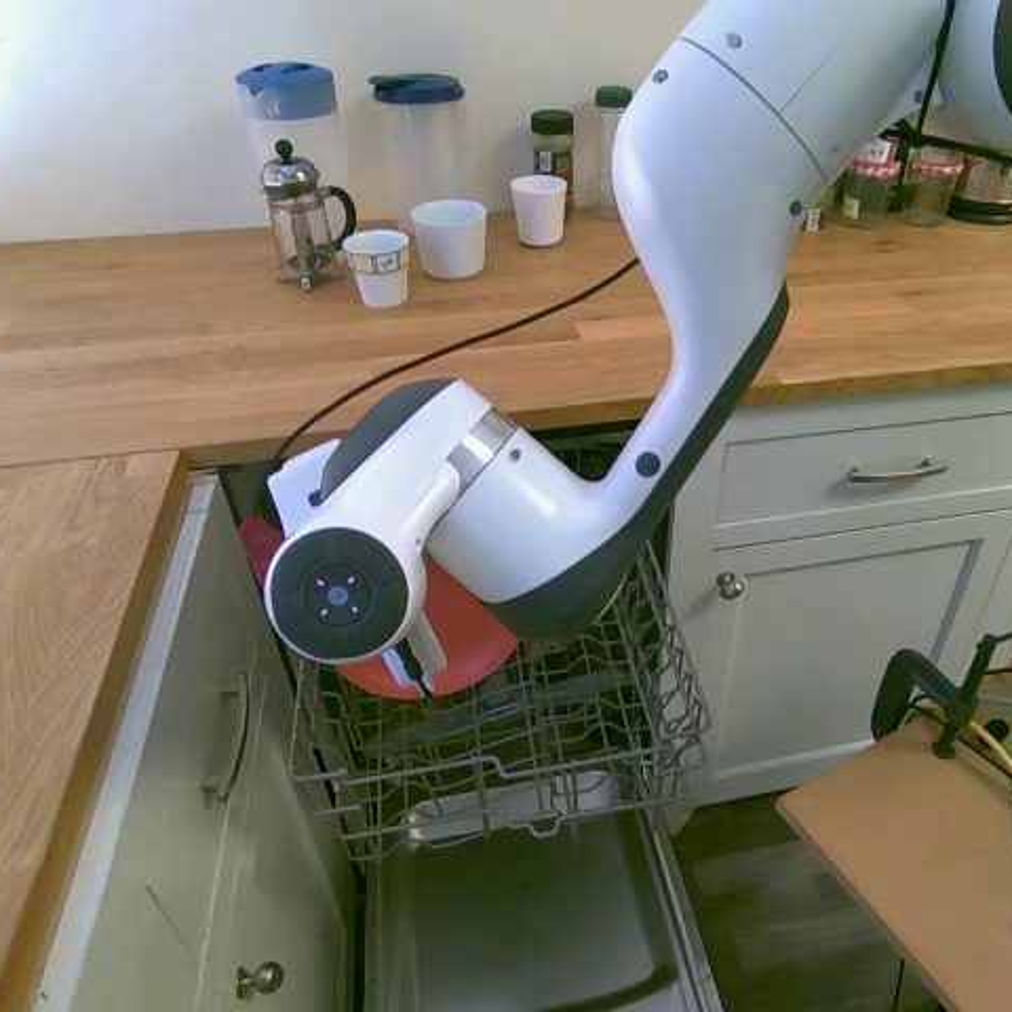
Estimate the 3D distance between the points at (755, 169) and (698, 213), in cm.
3.2
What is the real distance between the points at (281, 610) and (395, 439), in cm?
10.9
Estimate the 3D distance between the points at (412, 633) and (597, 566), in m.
0.19
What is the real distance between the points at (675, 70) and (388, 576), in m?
0.28
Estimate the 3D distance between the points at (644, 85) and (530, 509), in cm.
22.6
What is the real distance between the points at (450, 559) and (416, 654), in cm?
14.7
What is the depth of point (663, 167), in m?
0.39
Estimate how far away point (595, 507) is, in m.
0.48
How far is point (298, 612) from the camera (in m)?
0.42
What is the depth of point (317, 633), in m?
0.42
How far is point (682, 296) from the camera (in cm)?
41.5
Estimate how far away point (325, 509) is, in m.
0.43
